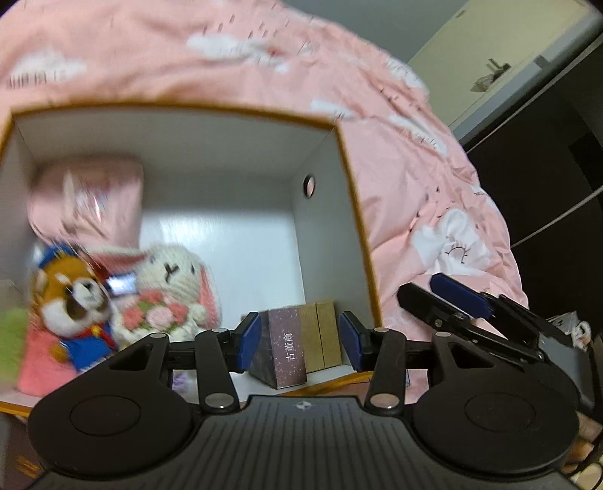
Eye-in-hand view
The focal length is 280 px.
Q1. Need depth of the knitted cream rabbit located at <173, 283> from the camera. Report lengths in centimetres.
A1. around 19.7 cm

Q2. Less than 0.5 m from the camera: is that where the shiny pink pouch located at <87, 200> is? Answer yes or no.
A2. yes

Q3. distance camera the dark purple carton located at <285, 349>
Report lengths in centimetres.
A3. around 18.7 cm

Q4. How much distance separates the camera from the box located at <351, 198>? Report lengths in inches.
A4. around 8.7 in

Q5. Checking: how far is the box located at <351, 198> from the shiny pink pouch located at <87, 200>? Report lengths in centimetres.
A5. around 23.4 cm

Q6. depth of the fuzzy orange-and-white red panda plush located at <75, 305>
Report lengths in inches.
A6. around 6.1 in

